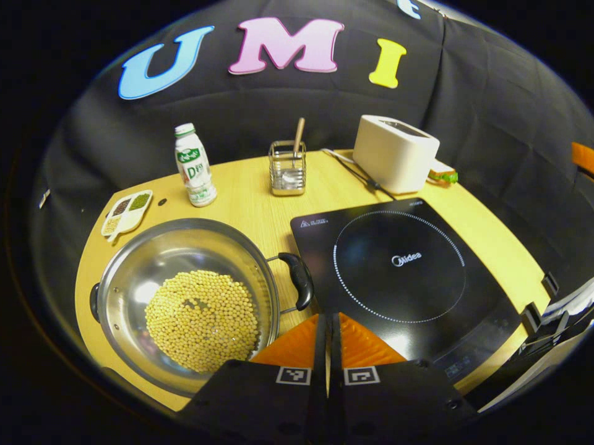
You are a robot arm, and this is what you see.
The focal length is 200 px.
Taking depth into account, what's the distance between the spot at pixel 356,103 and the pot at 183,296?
814 mm.

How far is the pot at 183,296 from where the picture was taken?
243 mm.

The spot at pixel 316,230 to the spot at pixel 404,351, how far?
211 mm.

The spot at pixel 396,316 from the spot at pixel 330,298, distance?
77 mm.

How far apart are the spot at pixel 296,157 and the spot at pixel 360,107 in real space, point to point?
447 mm.

